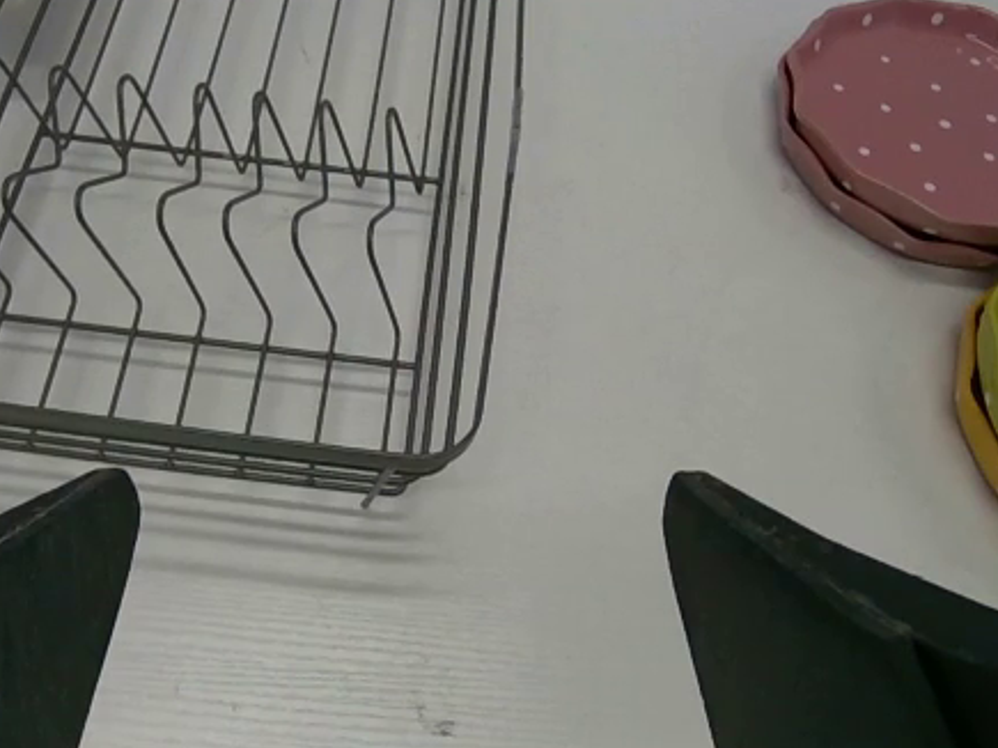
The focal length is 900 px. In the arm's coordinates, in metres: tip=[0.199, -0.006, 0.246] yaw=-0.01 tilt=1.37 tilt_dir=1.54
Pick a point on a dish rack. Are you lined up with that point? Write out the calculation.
Dish rack: pixel (205, 226)
Spot straight below the gripper: (363, 705)
Gap right in the picture ≈ -0.091 m
Gap up in the picture ≈ 0.231 m
Picture right, in the arm's axes = (cos(yaw), sin(yaw)) = (cos(-0.01), sin(-0.01)) = (1.000, -0.010)
Picture up, in the arm's axes = (-sin(yaw), cos(yaw)) = (0.010, 1.000)
Move = gap right · picture right + gap up · picture up = -0.091 · (1.000, -0.010) + 0.231 · (0.010, 1.000) = (-0.089, 0.232) m
New position = tip + move = (0.199, -0.006) + (-0.089, 0.232) = (0.110, 0.226) m
Distance to move = √((-0.089)² + 0.232²) = 0.248 m
Lined up (within 0.02 m)? 0.248 ≥ 0.02, so no
